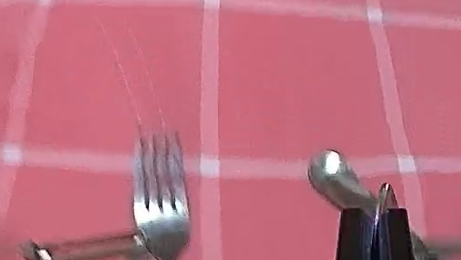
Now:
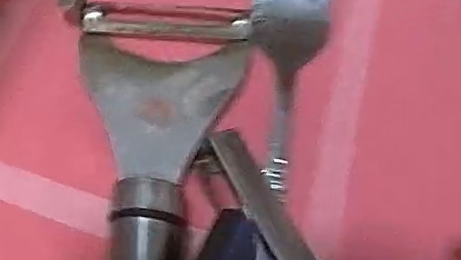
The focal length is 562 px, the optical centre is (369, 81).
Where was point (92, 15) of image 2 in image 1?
[44, 255]
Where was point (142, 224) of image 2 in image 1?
out of view
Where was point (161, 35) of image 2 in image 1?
[90, 258]
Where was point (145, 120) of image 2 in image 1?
out of view
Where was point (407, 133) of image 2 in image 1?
out of view
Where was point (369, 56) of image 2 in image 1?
[221, 239]
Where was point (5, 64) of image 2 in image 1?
out of view
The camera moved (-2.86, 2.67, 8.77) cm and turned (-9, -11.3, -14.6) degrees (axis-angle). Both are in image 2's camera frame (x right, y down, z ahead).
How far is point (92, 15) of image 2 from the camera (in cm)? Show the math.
Match in image 1: (44, 255)
Lens distortion: too large to triangulate
Depth by eye ≈ 14.4 cm
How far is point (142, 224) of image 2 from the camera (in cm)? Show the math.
Match in image 1: out of view, so can't triangulate
Depth by eye ≈ 11.2 cm
